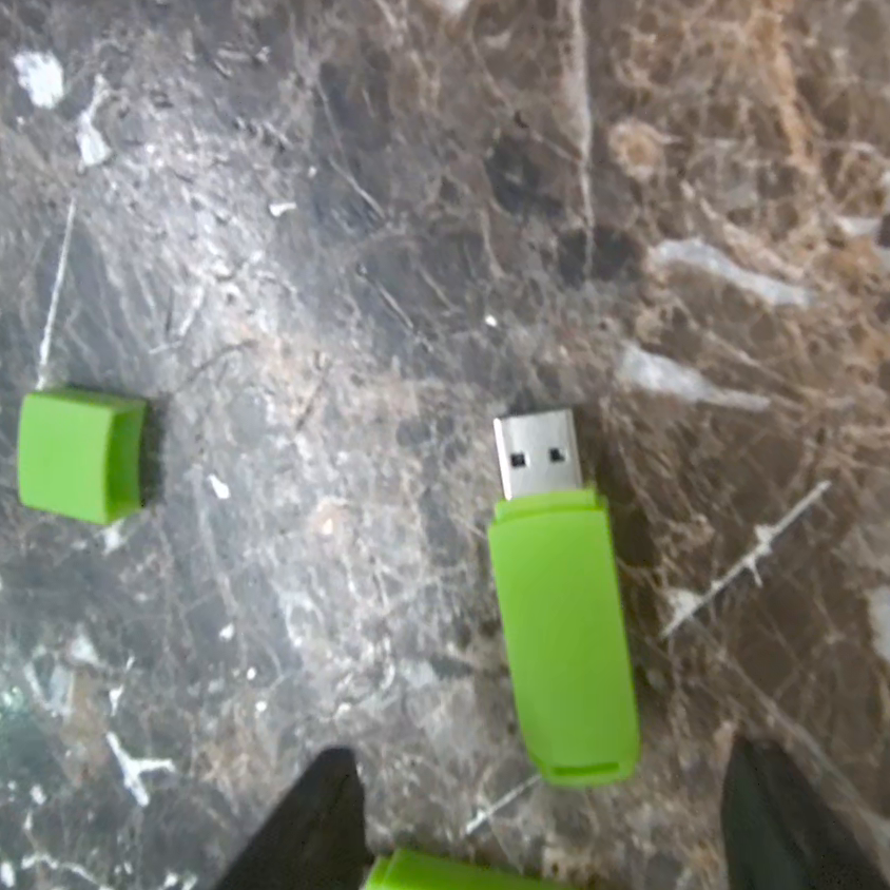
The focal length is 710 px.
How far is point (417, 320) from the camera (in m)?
0.113
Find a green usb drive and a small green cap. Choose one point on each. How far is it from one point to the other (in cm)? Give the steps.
Green usb drive: at (546, 533), depth ≈ 10.6 cm
Small green cap: at (76, 431), depth ≈ 11.4 cm
Offset across the image ≈ 7.7 cm
Depth offset = 11.4 - 10.6 = 0.8 cm
Total distance = √(offset across the image² + depth offset²) = √(7.7² + 0.8²) = 7.7 cm
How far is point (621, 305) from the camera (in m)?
0.109
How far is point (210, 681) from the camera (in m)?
0.125
